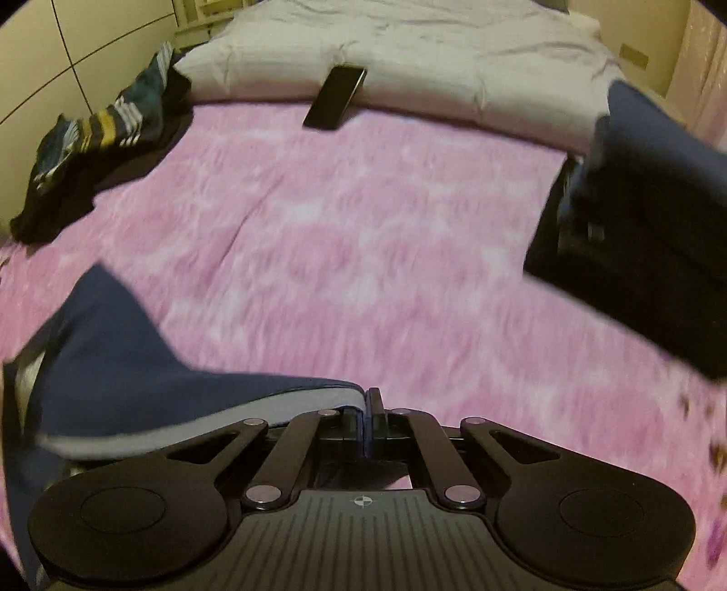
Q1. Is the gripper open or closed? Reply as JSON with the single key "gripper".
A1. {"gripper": "closed"}

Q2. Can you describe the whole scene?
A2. A black robot gripper reaches in from the bottom of the view over a bed-like surface covered in pink patterned fabric, with navy and grey fabric at its fingertips. A dark, flat, phone-like object rests near a pale rumpled duvet or pillow at the far end. Dark folded fabric lies at the upper left, and a dark blue and black pile sits on the right.

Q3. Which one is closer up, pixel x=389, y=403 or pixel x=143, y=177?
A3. Looking at pixel x=389, y=403 and pixel x=143, y=177, the camera sits closer to pixel x=389, y=403.

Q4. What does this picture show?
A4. A wrist-camera view of a black gripper above a pink patterned bed cover, with dark fabric items around it and a pale rumpled duvet or pillow at the far end.

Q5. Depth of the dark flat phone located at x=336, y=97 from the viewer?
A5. From the lens, the dark flat phone located at x=336, y=97 is about 51.8cm away.

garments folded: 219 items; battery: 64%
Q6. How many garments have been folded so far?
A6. So far, 219 items have been folded.

